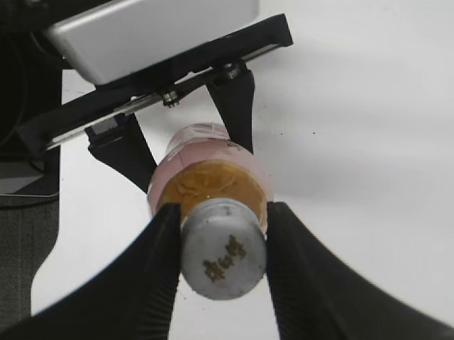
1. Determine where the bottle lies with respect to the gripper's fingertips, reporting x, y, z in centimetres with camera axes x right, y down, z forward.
(-0.7, -1.9, 1.7)
